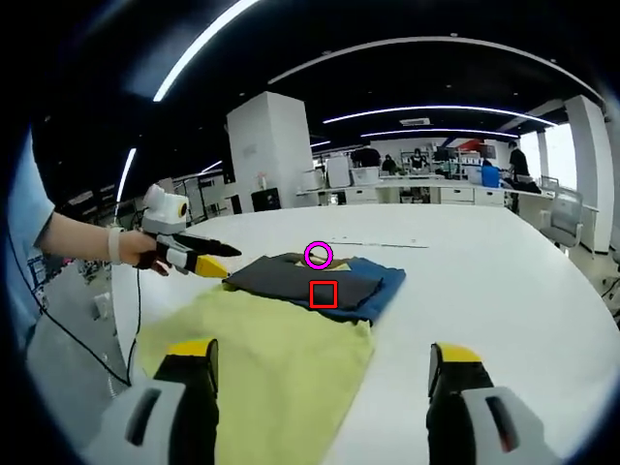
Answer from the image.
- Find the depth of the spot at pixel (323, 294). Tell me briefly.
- It's about 317 mm away.
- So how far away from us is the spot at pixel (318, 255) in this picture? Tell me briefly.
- Around 503 mm.
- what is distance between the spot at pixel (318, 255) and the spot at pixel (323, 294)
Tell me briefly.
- Somewhere around 194 mm.
